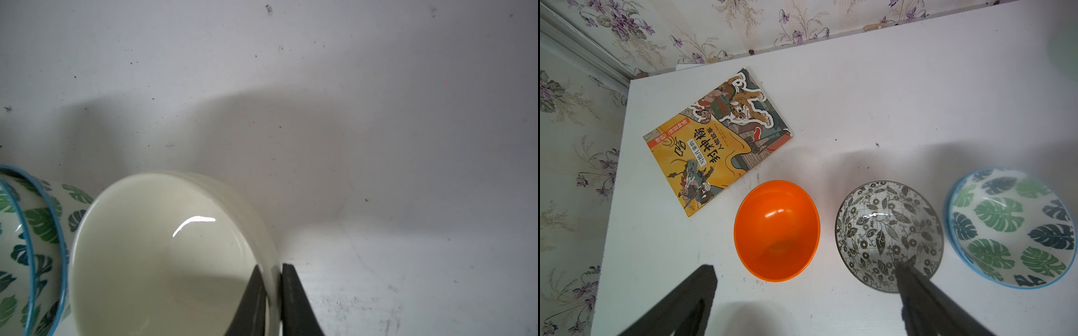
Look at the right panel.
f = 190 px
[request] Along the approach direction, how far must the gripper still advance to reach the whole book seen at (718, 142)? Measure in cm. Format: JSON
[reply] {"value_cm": 27.1}
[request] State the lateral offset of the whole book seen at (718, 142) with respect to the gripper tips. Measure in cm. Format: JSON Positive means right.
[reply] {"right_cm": -16.4}
